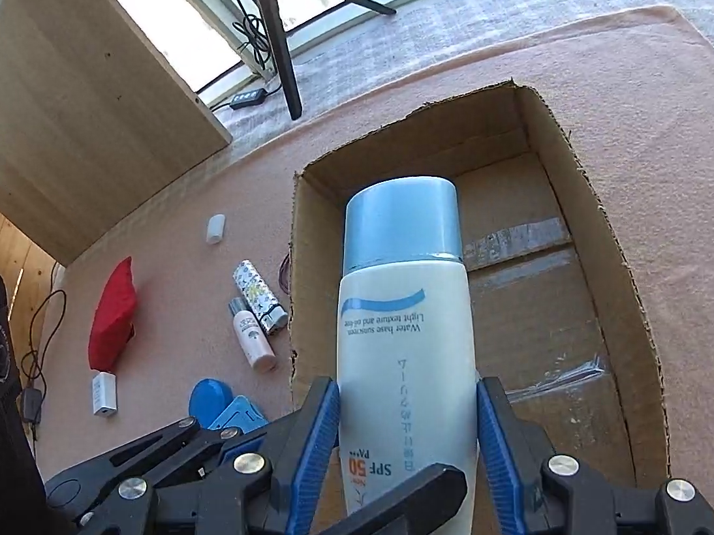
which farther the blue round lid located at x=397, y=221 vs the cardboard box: the cardboard box
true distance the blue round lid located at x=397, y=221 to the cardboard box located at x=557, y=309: 6in
